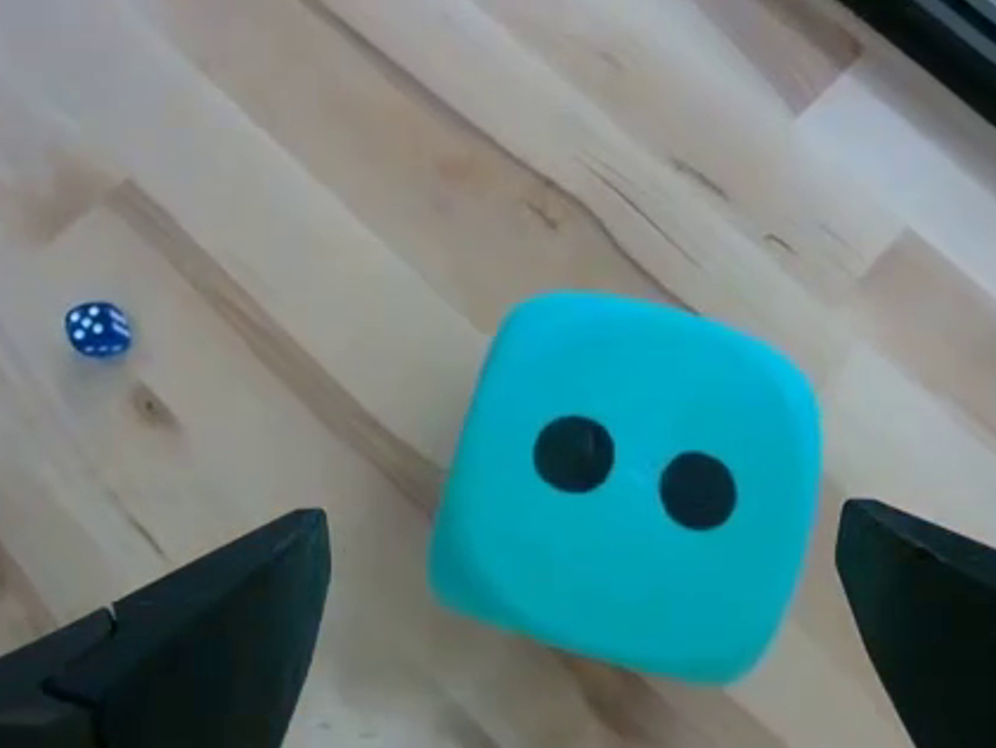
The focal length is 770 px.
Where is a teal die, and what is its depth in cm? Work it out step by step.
Location: (625, 514)
Edges: (465, 429), (805, 538)
Size in the image = √((805 − 465)² + (538 − 429)²) = 357 px
Physical size ≈ 7.8 cm
Depth = focal length × physical size / size in the image = 770 × 7.8 / 357 = 16.8 cm
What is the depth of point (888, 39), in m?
0.282
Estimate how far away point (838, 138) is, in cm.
27.4
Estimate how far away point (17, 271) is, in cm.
25.6
